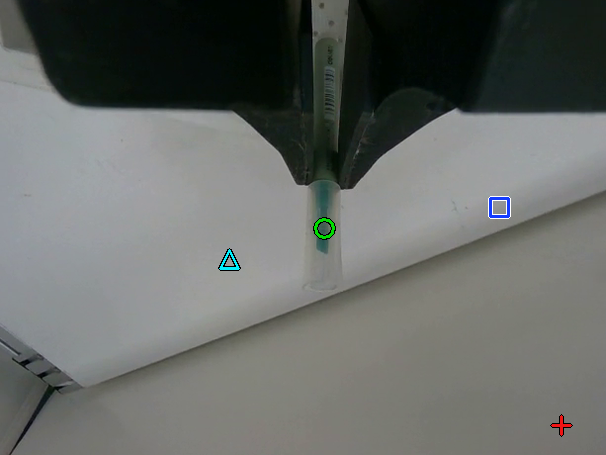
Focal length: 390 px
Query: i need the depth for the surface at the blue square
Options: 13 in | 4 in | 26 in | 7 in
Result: 13 in
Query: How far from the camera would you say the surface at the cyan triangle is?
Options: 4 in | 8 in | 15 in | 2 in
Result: 15 in
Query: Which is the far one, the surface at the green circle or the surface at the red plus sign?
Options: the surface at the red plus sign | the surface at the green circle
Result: the surface at the red plus sign
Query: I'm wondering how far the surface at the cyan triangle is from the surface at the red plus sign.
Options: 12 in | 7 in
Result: 12 in
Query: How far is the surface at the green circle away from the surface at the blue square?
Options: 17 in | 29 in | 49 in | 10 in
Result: 10 in
